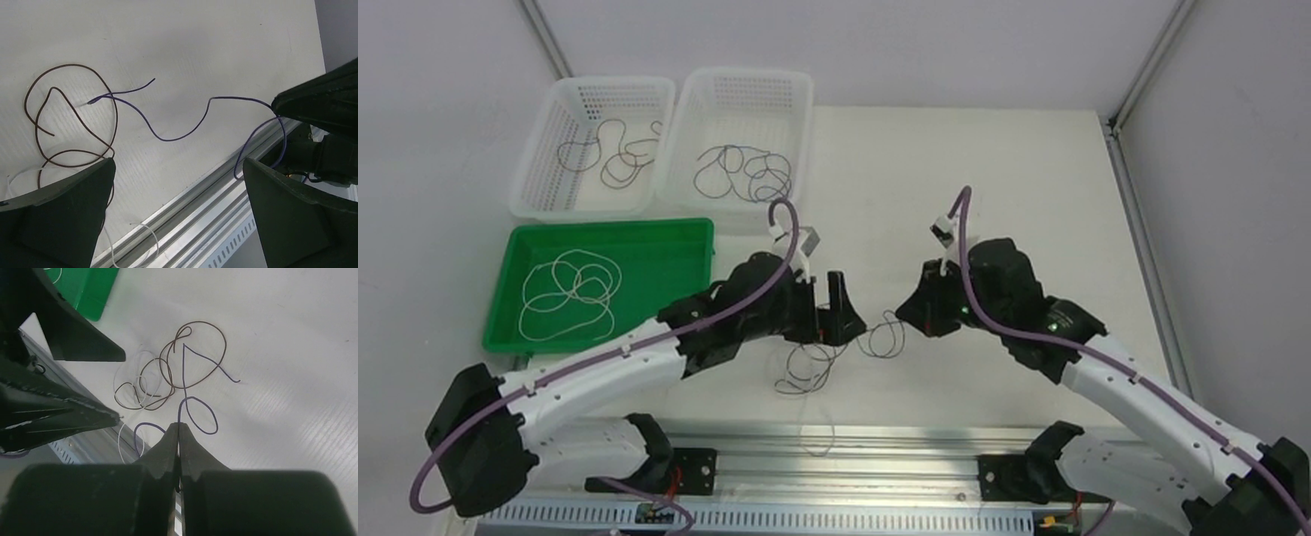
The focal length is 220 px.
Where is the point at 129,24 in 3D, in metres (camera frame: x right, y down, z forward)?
(-0.053, -0.140, 0.264)

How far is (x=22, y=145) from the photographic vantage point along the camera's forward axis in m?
0.216

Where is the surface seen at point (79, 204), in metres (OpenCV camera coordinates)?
(-0.042, 0.030, 0.099)

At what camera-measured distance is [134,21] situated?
26.7 cm

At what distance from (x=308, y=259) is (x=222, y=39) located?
343 millimetres

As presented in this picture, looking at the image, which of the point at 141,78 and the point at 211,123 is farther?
the point at 211,123

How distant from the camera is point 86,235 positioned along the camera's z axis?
10.6 cm

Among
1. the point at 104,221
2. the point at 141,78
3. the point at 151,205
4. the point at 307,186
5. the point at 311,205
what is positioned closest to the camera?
the point at 311,205

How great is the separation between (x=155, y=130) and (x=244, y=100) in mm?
187

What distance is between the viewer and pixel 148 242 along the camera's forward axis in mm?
301

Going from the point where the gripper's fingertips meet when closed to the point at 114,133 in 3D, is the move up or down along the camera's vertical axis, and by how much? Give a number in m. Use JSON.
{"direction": "up", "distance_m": 0.025}

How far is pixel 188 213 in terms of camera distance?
33.7cm

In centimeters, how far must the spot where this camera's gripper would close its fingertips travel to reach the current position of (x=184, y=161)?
17.4

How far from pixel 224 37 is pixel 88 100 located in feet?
0.785

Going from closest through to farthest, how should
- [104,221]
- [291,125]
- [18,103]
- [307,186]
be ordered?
[307,186]
[18,103]
[104,221]
[291,125]

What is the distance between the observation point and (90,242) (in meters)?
0.112

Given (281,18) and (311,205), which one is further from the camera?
(281,18)

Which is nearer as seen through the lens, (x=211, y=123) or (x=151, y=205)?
(x=151, y=205)

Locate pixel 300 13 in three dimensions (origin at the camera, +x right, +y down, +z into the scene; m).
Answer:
(0.282, -0.279, 0.467)

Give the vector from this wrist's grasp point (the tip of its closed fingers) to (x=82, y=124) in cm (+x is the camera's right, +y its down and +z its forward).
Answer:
(-9.8, -3.3, 9.4)

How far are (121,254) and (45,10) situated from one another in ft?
0.954

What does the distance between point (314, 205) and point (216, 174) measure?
0.973 ft

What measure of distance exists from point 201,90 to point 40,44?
0.685ft

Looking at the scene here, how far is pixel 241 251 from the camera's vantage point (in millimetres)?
411

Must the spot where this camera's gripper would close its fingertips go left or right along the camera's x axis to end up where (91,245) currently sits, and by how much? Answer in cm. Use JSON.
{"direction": "left", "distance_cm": 4.0}

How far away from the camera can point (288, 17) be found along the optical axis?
1.454 feet

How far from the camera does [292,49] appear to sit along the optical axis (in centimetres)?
45.7
